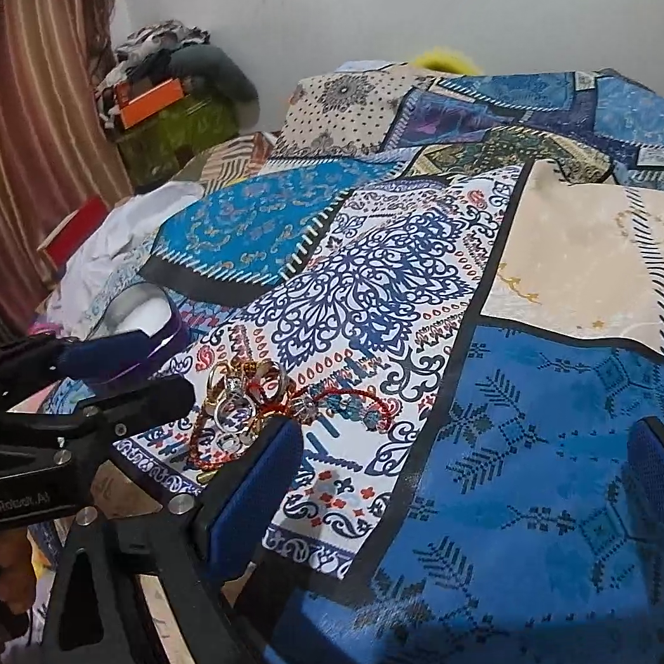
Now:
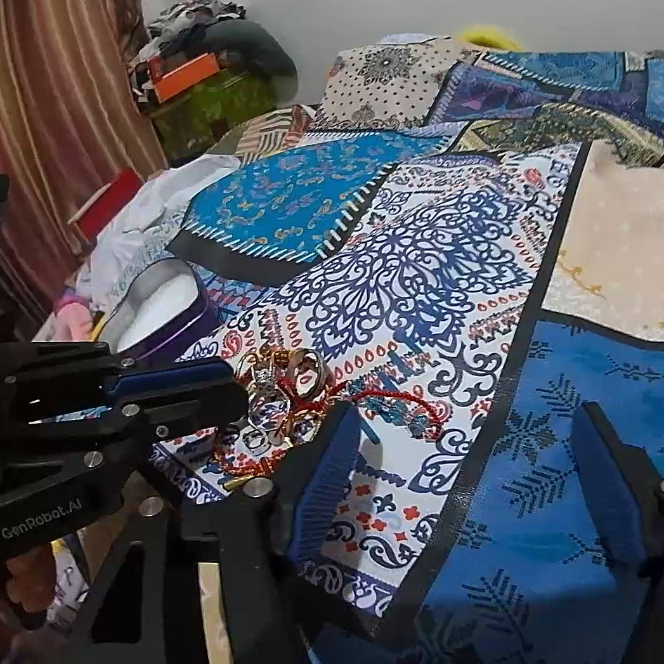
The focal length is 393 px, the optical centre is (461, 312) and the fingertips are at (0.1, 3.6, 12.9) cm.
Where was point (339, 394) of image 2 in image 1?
[302, 397]
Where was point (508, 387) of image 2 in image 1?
[450, 383]
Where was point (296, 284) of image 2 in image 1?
[262, 302]
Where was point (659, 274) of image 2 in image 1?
[595, 279]
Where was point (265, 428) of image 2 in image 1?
[237, 430]
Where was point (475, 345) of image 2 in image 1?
[421, 349]
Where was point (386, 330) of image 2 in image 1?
[342, 339]
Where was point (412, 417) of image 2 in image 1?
[366, 413]
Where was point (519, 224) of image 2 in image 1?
[462, 242]
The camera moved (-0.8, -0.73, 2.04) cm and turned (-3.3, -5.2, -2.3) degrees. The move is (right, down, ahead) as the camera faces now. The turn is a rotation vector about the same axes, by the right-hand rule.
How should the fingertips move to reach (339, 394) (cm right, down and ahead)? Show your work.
In image 1: (302, 397)
Lens distortion: noticeable, but triangulation still works here
Corrected for the turn = (302, 397) rotated by (3.3, 5.2, 2.3) degrees = (341, 366)
Parallax in y = 366 − 394 = -28 px
Pixels from centre = 366 − 312 = 54 px
Depth = (focal length × move down − pixels from centre × move ahead) / parallax = (393 × (-0.73) − 54 × 2.04) / (-28) = (-286.89 − 110.16) / (-28) = -397.05 / (-28) = 14.2 cm
Right of the camera ≈ -4.6 cm
Down from the camera ≈ 3.1 cm
From the fingertips = (right, down, depth) − fingertips = (-4.6, 3.1, 14.2) − (0.1, 3.6, 12.9) = (-4.7, -0.5, 1.3) cm
If I closed now, would that point be between the fingertips? maybe
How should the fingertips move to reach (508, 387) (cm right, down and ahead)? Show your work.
In image 1: (450, 383)
Lens distortion: small
Corrected for the turn = (450, 383) rotated by (3.3, 5.2, 2.3) degrees = (483, 360)
Parallax in y = 360 − 387 = -27 px
Pixels from centre = 360 − 312 = 48 px
Depth = (focal length × move down − pixels from centre × move ahead) / parallax = (393 × (-0.73) − 48 × 2.04) / (-27) = (-286.89 − 97.92) / (-27) = -384.81 / (-27) = 14.3 cm
Right of the camera = (x − centre x) × depth / focal length = (508 − 461) × 14.3 / 393 = 1.7 cm
Down from the camera = (y − centre y) × depth / focal length = (387 − 312) × 14.3 / 393 = 2.7 cm
From the fingertips = (right, down, depth) − fingertips = (1.7, 2.7, 14.3) − (0.1, 3.6, 12.9) = (1.6, -0.9, 1.4) cm
If I closed now, would that point be between the fingertips? no
